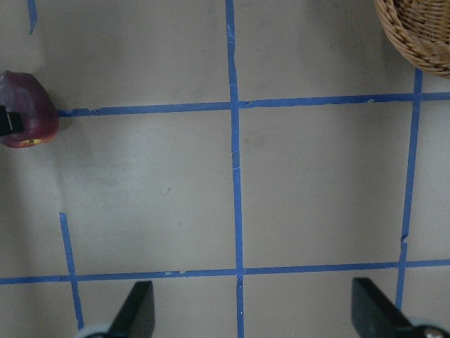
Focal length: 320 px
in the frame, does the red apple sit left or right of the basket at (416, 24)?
Left
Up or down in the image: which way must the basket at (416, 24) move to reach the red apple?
Down
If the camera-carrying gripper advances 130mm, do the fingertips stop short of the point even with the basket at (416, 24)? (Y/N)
Y
